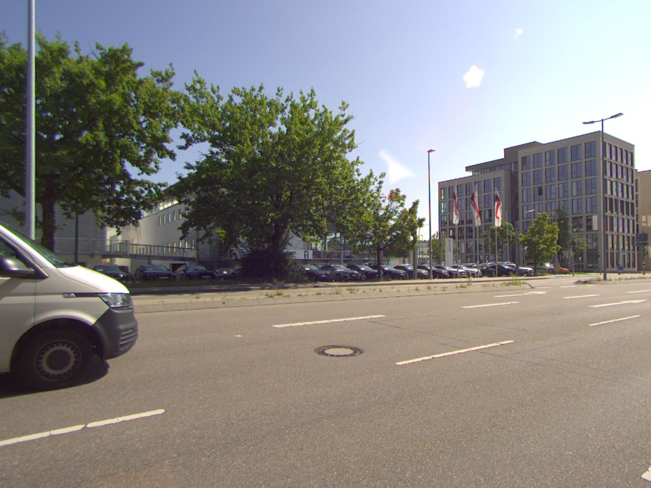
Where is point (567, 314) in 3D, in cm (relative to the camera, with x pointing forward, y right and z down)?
(1014, 594, 166)

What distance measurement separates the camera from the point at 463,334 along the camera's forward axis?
7.59 m

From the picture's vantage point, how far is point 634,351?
6.35m

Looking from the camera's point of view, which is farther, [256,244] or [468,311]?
[256,244]

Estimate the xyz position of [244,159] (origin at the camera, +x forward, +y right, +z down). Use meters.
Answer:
(24.15, -4.54, -4.58)

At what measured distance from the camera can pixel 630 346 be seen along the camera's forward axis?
6.71 meters

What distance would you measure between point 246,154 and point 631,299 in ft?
62.8

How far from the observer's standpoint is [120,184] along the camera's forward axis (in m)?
21.8

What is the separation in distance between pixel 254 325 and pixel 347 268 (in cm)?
2538

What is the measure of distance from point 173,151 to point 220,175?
263 centimetres

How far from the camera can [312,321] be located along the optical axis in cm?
871

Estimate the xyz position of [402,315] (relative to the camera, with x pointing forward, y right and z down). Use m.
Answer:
(9.78, 1.79, 1.60)

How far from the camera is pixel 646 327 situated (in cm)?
838

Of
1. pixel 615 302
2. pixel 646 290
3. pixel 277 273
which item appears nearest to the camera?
pixel 615 302

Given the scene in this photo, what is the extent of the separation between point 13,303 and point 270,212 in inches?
844

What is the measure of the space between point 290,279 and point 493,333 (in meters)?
19.9

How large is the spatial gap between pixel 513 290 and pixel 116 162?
16.9 meters

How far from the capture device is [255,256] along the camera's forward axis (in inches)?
1105

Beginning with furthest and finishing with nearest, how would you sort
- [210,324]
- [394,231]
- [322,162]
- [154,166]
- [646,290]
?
[394,231], [322,162], [154,166], [646,290], [210,324]

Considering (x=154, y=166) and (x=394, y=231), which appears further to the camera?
(x=394, y=231)

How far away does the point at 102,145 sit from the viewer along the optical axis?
685 inches

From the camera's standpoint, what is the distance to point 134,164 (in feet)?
68.6

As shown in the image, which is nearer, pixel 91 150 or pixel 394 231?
pixel 91 150
